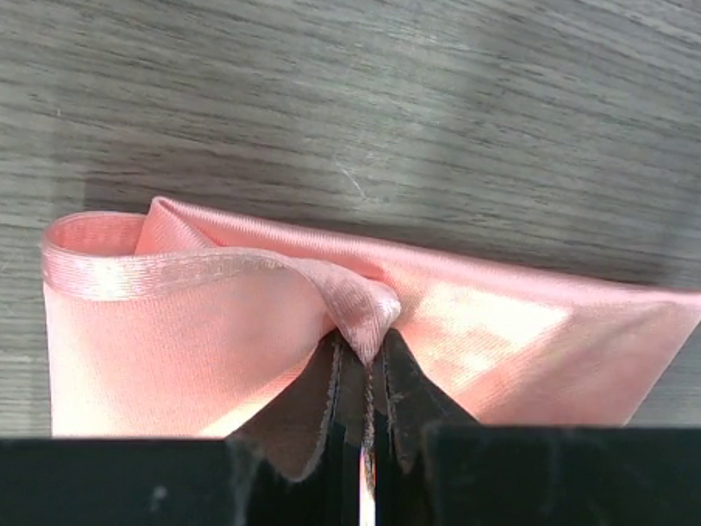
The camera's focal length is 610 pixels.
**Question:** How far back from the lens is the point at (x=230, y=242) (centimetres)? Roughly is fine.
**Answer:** ~13 cm.

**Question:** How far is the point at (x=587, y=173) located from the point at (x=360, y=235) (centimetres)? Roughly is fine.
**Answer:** ~6 cm.

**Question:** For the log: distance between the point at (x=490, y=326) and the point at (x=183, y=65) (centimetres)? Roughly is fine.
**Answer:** ~10 cm.

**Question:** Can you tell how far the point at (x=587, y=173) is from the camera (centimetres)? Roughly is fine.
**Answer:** ~15 cm.

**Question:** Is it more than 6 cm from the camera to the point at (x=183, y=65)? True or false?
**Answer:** True.

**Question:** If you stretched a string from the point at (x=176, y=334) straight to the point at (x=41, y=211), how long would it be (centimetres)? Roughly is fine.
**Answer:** ~4 cm.

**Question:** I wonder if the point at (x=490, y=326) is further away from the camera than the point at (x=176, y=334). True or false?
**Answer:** True.

